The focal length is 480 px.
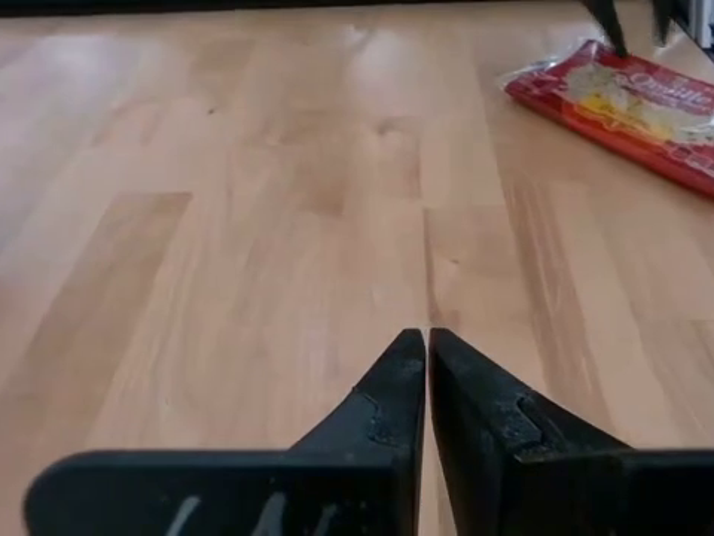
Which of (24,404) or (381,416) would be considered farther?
(24,404)

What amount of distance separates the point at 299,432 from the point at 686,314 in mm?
182

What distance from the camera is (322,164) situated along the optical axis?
309mm

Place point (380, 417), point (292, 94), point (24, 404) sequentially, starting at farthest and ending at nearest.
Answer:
point (292, 94) > point (24, 404) > point (380, 417)

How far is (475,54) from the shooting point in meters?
0.40

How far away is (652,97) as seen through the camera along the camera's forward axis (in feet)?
1.01

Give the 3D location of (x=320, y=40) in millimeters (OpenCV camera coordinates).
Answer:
(-32, -202, 433)

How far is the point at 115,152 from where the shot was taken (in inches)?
13.21

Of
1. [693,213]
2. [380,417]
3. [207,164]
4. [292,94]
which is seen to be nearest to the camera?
[380,417]

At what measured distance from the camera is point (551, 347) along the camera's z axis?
0.687 feet

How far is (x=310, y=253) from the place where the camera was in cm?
25.8

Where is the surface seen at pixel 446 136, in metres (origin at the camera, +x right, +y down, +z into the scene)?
(0.061, -0.088, 0.322)

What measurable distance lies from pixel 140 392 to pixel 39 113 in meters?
0.28

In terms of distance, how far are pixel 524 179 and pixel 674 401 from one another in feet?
0.49

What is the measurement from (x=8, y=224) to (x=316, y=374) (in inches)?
8.56

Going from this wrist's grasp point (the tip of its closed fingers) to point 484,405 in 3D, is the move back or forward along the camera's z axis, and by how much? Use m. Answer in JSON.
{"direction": "back", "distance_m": 0.040}

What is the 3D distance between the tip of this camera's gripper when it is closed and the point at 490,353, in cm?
11.1

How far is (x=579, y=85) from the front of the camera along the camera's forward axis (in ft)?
1.07

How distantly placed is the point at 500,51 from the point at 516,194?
187 millimetres

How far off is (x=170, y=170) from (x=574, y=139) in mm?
264

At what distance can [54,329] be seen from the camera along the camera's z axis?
0.781 ft

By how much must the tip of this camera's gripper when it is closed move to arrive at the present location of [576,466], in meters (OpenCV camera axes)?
(0.004, -0.002, -0.067)

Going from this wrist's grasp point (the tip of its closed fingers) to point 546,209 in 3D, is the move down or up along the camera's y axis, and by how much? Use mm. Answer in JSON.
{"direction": "up", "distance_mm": 54}

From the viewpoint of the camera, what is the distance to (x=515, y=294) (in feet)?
0.76

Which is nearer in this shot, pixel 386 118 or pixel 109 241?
pixel 109 241

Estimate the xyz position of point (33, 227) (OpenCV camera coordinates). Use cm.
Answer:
(-18.9, -2.4, 29.0)
